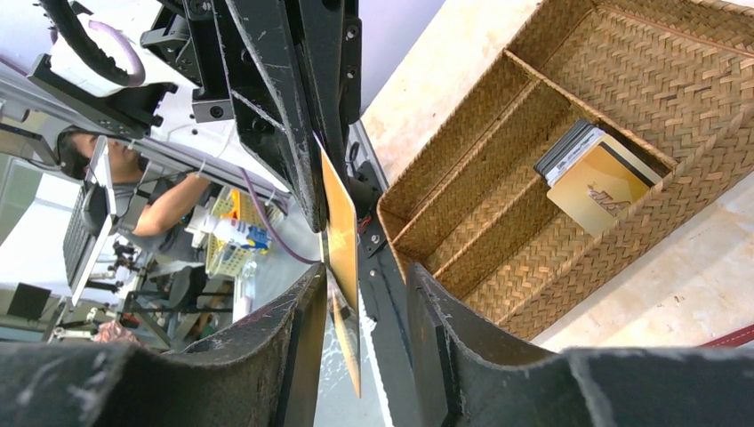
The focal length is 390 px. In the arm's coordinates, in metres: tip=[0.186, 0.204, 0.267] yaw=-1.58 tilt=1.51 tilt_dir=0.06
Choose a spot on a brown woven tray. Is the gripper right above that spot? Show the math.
Brown woven tray: pixel (637, 66)
Where the gripper would land: (628, 371)
Error right in the image ≈ 0.104 m
Error up in the image ≈ 0.258 m
Image right, in the arm's axes = (cos(yaw), sin(yaw)) = (cos(-1.58), sin(-1.58)) = (-0.009, -1.000)
Image up, in the arm's axes = (-sin(yaw), cos(yaw)) = (1.000, -0.009)
Move = error right × image right + error up × image up = 0.104 × (-0.009, -1.000) + 0.258 × (1.000, -0.009) = (0.257, -0.106) m
Target = tip + move = (0.186, 0.204) + (0.257, -0.106) = (0.443, 0.098) m
Length of the move = √(0.257² + (-0.106)²) = 0.278 m
Lined up (within 0.02 m)? 0.278 ≥ 0.02, so no
